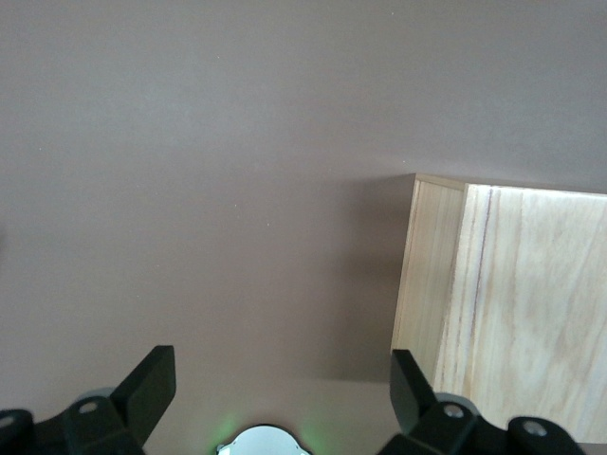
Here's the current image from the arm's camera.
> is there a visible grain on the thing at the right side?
yes, you can see grain lines running along it.
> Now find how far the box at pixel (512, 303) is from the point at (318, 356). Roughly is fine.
37cm.
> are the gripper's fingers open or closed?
they're open, with a wide gap between them.
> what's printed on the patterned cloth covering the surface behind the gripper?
there's no patterned cloth there, just a plain greyish surface.
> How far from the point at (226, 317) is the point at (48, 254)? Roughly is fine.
34cm.
